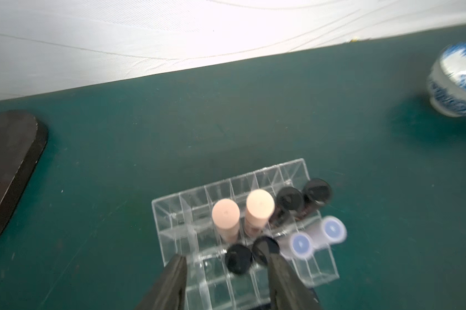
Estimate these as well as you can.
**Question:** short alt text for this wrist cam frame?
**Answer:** Gripper over clear organizer holding cosmetic tubes

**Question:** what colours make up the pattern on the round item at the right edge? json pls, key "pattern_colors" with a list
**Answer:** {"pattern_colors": ["blue", "white"]}

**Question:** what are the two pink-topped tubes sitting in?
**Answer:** a clear compartment tray

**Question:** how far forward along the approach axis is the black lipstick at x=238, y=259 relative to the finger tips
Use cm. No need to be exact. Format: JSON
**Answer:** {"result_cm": 3}

